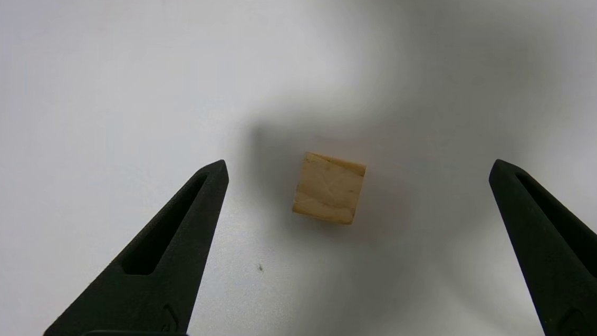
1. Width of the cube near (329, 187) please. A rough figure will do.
1 in
